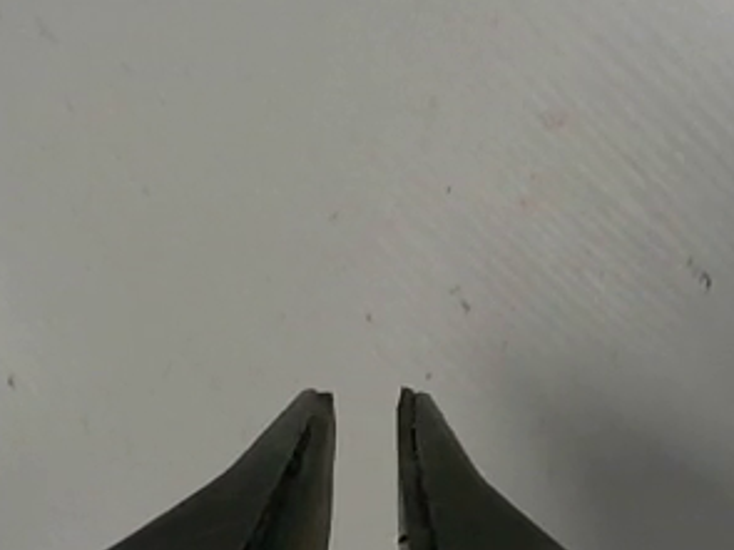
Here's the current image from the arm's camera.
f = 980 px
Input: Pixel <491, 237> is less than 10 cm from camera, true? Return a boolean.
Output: False
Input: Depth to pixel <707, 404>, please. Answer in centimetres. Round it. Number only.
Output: 23
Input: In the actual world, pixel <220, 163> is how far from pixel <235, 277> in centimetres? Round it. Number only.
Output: 3
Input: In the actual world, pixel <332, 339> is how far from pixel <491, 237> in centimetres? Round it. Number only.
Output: 6
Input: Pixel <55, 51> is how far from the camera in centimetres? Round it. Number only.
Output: 31
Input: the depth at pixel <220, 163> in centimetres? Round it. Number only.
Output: 29
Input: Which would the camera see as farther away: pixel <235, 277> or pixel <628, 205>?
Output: pixel <235, 277>
